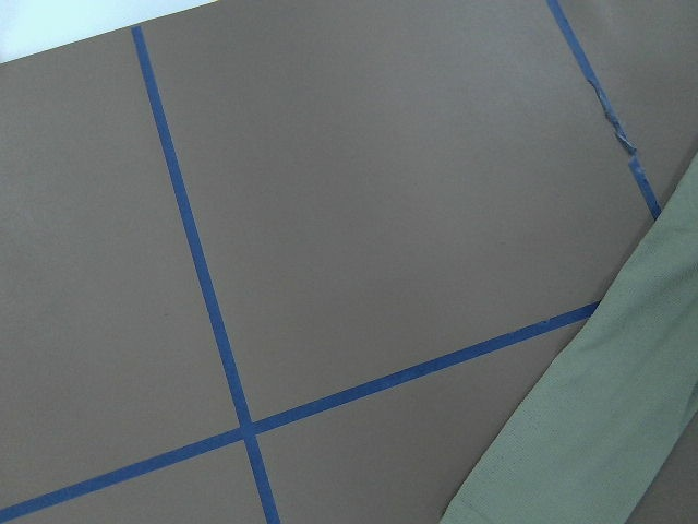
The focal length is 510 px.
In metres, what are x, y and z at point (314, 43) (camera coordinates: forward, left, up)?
(0.488, 0.034, 0.213)

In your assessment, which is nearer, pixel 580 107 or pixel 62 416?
pixel 62 416

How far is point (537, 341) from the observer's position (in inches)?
16.80

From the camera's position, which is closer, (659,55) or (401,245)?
(401,245)

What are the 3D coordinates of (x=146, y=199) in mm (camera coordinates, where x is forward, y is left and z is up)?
(451, 180, 59)

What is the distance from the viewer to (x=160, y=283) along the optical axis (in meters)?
0.435

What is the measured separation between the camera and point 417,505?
398 mm

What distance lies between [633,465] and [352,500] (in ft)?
0.738

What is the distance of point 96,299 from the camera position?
431 mm

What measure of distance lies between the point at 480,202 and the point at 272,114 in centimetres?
20.7

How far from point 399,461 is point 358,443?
36 mm

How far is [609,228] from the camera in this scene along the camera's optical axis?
449mm

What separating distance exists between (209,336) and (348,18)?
1.082 feet

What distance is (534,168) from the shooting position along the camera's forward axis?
0.461 meters

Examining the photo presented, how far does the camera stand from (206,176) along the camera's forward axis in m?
0.457

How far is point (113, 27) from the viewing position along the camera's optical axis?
495mm

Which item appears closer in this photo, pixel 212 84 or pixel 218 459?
pixel 218 459

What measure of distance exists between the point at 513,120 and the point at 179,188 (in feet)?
1.023

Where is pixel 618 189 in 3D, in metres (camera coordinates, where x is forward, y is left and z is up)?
(0.457, -0.243, 0.068)

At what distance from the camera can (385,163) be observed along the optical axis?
0.461m

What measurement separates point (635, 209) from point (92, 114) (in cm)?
50.2
